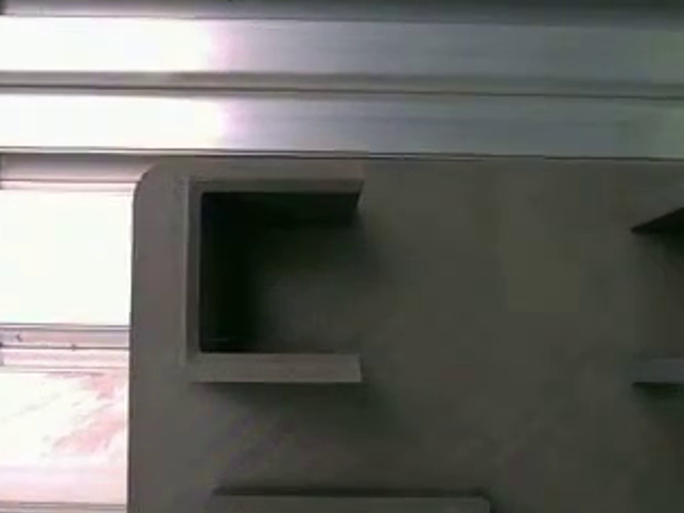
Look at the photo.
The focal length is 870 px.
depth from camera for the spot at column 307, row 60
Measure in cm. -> ~20.1 centimeters
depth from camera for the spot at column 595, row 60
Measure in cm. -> ~20.3 centimeters
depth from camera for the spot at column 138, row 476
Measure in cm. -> ~18.1 centimeters
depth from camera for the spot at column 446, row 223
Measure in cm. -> ~19.1 centimeters
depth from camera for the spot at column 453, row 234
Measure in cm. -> ~19.1 centimeters
